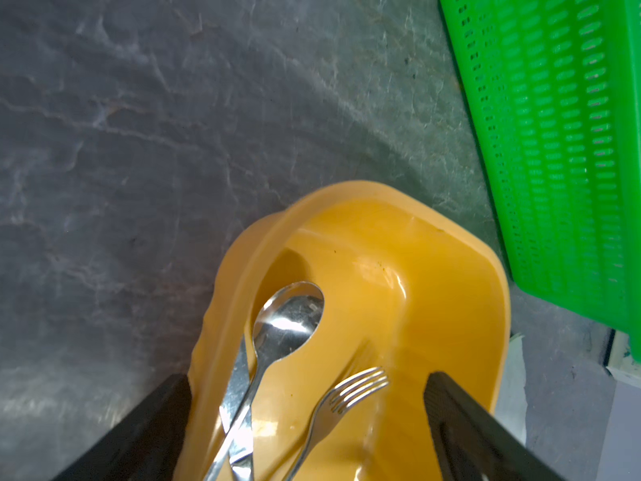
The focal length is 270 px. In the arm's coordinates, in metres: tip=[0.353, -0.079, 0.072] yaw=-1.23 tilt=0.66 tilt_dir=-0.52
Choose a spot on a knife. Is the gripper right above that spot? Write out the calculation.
Knife: pixel (240, 453)
Where the gripper would land: (248, 338)
Error right in the image: about -0.004 m
Error up in the image: about -0.059 m
Image right, in the arm's axes = (cos(yaw), sin(yaw)) = (cos(-1.23), sin(-1.23)) = (0.334, -0.942)
Image up, in the arm's axes = (-sin(yaw), cos(yaw)) = (0.942, 0.334)
Move = error right * image right + error up * image up = -0.004 * (0.334, -0.942) + (-0.059) * (0.942, 0.334) = (-0.057, -0.016) m
Target = tip + move = (0.353, -0.079) + (-0.057, -0.016) = (0.296, -0.095) m
Length of the move = sqrt((-0.057)^2 + (-0.016)^2) = 0.059 m
Lined up (within 0.02 m)? 0.059 >= 0.02, so no
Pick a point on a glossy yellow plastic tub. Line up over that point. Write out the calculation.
Glossy yellow plastic tub: pixel (411, 279)
Where the gripper would land: (248, 338)
Error right in the image: about 0.113 m
Error up in the image: about 0.018 m
Image right, in the arm's axes = (cos(yaw), sin(yaw)) = (cos(-1.23), sin(-1.23)) = (0.334, -0.942)
Image up, in the arm's axes = (-sin(yaw), cos(yaw)) = (0.942, 0.334)
Move = error right * image right + error up * image up = 0.113 * (0.334, -0.942) + 0.018 * (0.942, 0.334) = (0.055, -0.100) m
Target = tip + move = (0.353, -0.079) + (0.055, -0.100) = (0.408, -0.179) m
Length of the move = sqrt(0.055^2 + (-0.100)^2) = 0.114 m
Lined up before the move (within 0.02 m)? 0.114 >= 0.02, so no
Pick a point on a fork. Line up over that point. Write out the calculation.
Fork: pixel (368, 381)
Where the gripper would land: (248, 338)
Error right in the image: about 0.084 m
Error up in the image: about -0.047 m
Image right, in the arm's axes = (cos(yaw), sin(yaw)) = (cos(-1.23), sin(-1.23)) = (0.334, -0.942)
Image up, in the arm's axes = (-sin(yaw), cos(yaw)) = (0.942, 0.334)
Move = error right * image right + error up * image up = 0.084 * (0.334, -0.942) + (-0.047) * (0.942, 0.334) = (-0.016, -0.095) m
Target = tip + move = (0.353, -0.079) + (-0.016, -0.095) = (0.337, -0.174) m
Length of the move = sqrt((-0.016)^2 + (-0.095)^2) = 0.096 m
Lined up before the move (within 0.02 m)? 0.096 >= 0.02, so no
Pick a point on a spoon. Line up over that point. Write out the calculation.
Spoon: pixel (288, 318)
Where the gripper would land: (248, 338)
Error right in the image: about 0.020 m
Error up in the image: about 0.008 m
Image right, in the arm's axes = (cos(yaw), sin(yaw)) = (cos(-1.23), sin(-1.23)) = (0.334, -0.942)
Image up, in the arm's axes = (-sin(yaw), cos(yaw)) = (0.942, 0.334)
Move = error right * image right + error up * image up = 0.020 * (0.334, -0.942) + 0.008 * (0.942, 0.334) = (0.014, -0.016) m
Target = tip + move = (0.353, -0.079) + (0.014, -0.016) = (0.367, -0.095) m
Length of the move = sqrt(0.014^2 + (-0.016)^2) = 0.021 m
Lined up before the move (within 0.02 m)? 0.021 >= 0.02, so no
